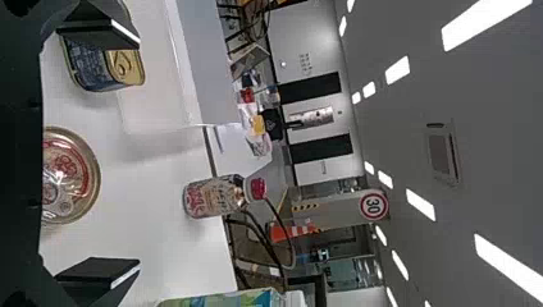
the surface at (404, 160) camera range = 488.8 centimeters
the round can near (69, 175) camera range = 22.4 centimeters
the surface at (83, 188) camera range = 23.5 centimeters
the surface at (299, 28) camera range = 801.0 centimeters
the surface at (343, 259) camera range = 758.6 centimeters
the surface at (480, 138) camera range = 273.9 centimeters
